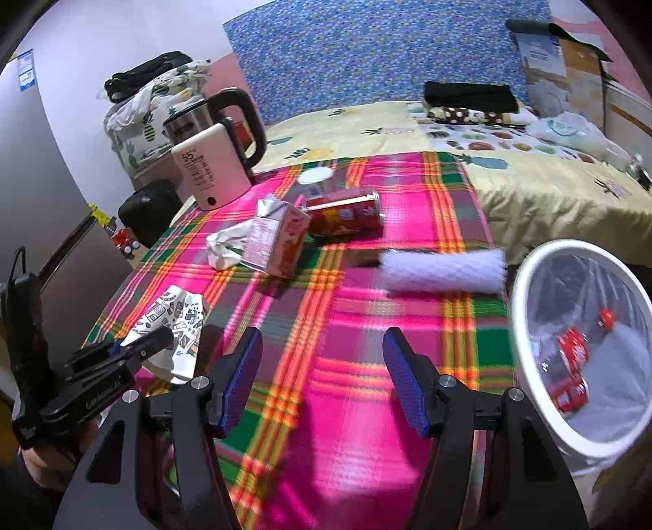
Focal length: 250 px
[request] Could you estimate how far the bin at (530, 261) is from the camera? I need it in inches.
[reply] 7.2 inches.
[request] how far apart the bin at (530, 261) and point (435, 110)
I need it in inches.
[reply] 36.4 inches.
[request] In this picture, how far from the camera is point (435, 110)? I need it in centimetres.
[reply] 79.0 centimetres.
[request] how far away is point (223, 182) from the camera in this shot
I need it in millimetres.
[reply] 444 millimetres.
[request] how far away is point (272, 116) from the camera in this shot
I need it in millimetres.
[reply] 1335 millimetres.
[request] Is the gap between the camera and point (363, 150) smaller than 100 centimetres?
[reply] Yes.
